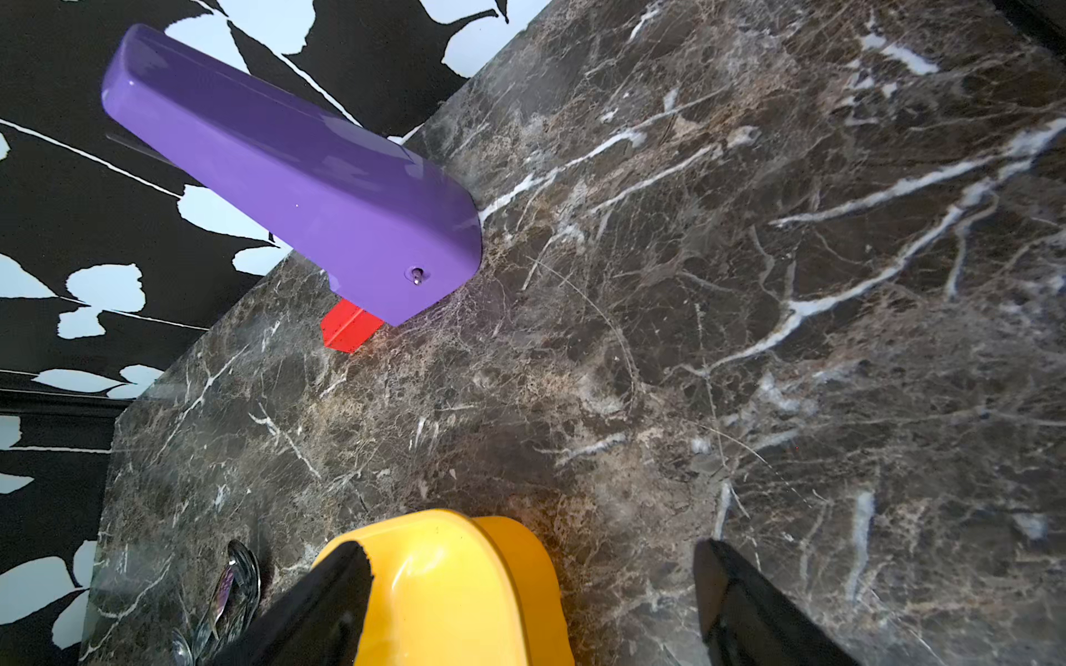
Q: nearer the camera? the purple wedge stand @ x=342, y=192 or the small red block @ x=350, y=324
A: the purple wedge stand
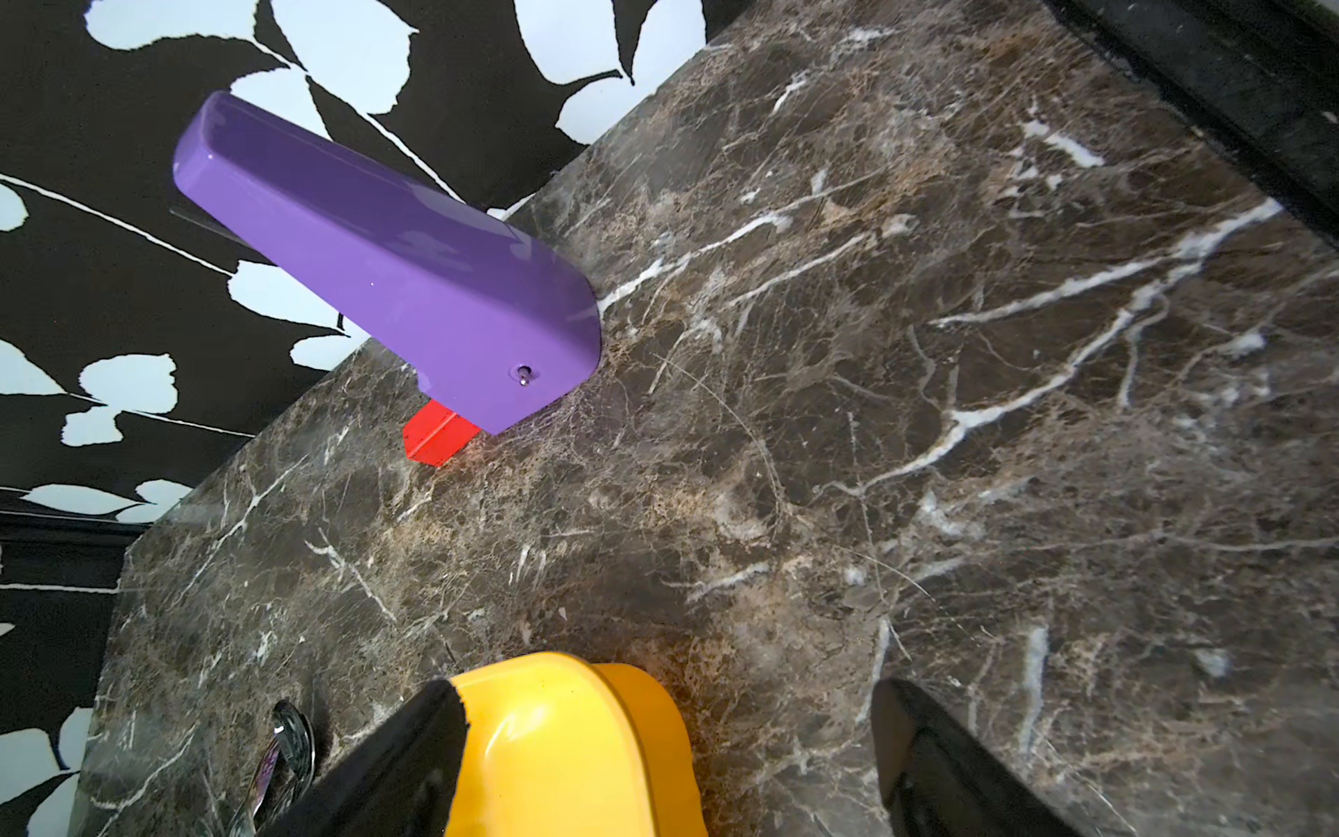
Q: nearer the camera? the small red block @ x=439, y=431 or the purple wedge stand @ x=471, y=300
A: the purple wedge stand
